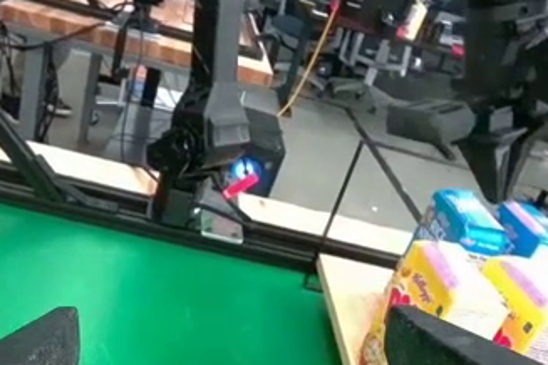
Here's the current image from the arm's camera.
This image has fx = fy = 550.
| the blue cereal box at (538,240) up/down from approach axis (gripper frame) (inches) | down by 4 |
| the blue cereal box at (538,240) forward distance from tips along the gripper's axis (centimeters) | 33 |
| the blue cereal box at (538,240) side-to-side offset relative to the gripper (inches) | right by 11 |
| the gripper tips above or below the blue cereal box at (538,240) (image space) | below |
